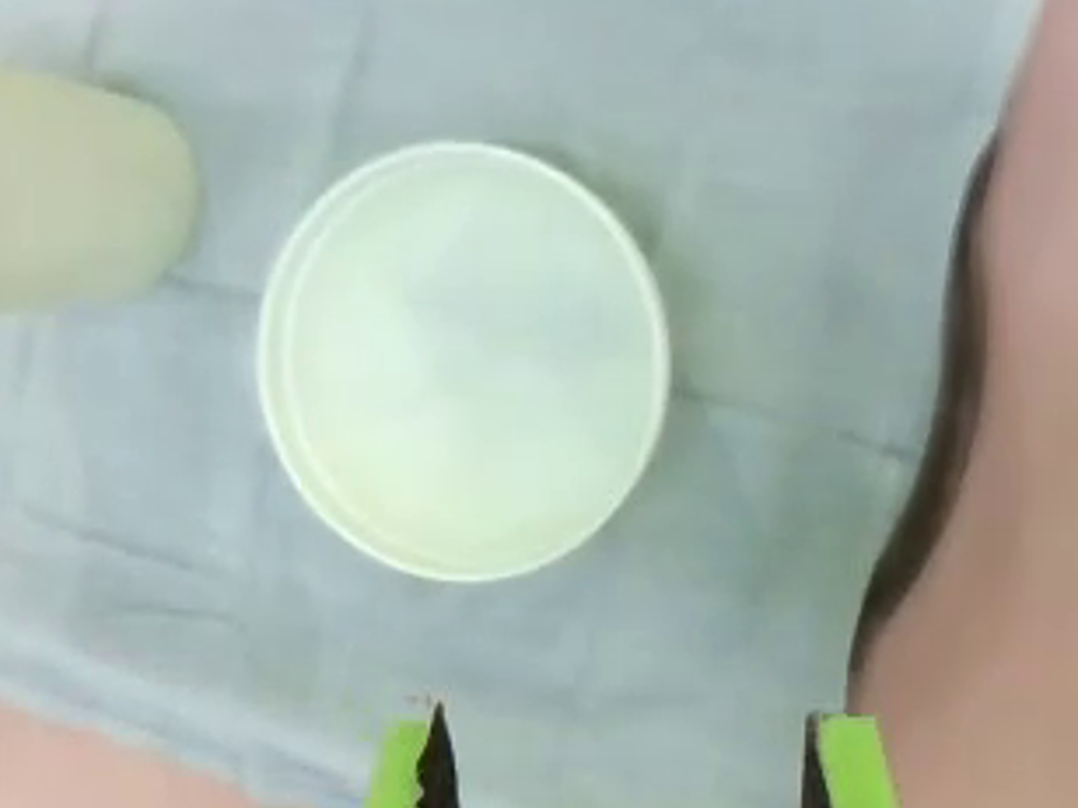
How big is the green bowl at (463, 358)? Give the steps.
Real size ≈ 11.4 cm
Opposite edges: (463, 145), (463, 582)
Size in pixels = 582 - 145 = 437 px
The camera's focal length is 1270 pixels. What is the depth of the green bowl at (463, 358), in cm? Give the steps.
Depth = focal length · real size / size in pixels = 1270 · 11.4 / 437 = 33.1 cm
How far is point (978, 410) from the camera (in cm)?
34.3
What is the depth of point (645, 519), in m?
0.367
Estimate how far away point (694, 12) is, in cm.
34.2
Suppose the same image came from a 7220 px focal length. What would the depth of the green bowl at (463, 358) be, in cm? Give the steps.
Depth = focal length · real size / size in pixels = 7220 · 11.4 / 437 = 188.3 cm
